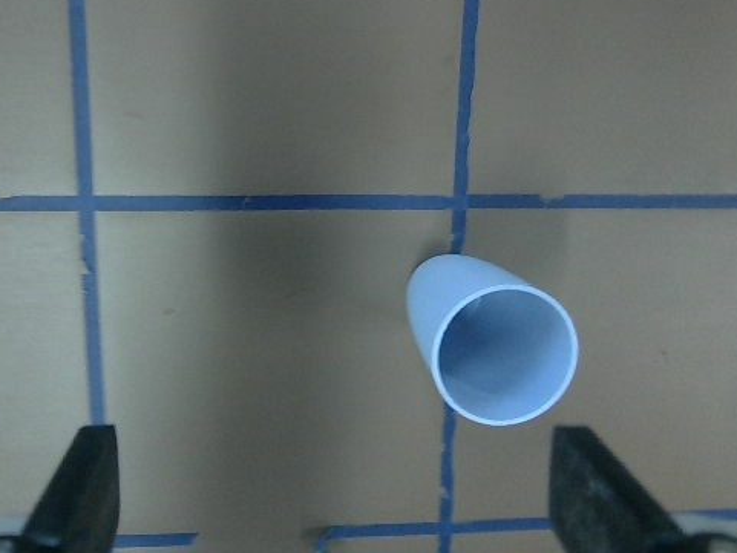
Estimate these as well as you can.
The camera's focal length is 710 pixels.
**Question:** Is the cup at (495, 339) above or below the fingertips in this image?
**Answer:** In the image, the cup at (495, 339) is above the fingertips.

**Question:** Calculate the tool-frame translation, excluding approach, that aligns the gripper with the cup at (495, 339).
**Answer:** The sideways and vertical offset from the gripper's axis to the cup at (495, 339) is 4.9 inches to the right and 2.8 inches down.

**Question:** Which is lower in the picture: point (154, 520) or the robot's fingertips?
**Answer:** Point (154, 520) is lower in the picture.

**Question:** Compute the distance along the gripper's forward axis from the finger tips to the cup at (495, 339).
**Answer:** Ignoring sideways offset, the cup at (495, 339) is ahead of the fingertips along the tool axis by 11.2 inches.

